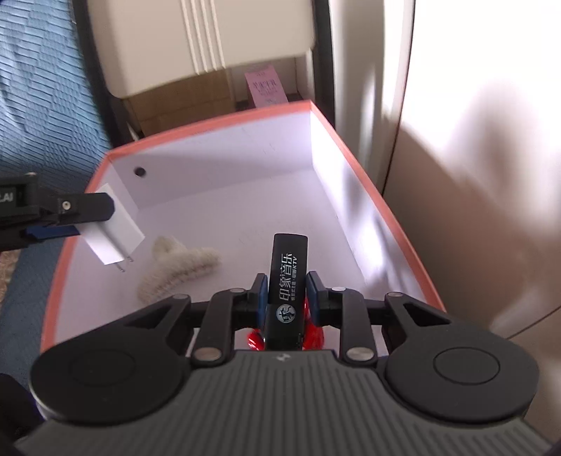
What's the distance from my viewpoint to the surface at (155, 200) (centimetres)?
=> 34.5 centimetres
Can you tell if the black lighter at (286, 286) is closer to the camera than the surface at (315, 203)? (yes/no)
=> yes
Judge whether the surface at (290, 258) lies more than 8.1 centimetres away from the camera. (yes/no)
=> yes
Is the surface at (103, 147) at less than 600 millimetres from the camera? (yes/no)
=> yes
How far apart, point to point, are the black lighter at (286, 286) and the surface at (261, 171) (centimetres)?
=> 24.9 centimetres
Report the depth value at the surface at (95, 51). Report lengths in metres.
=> 0.199 metres
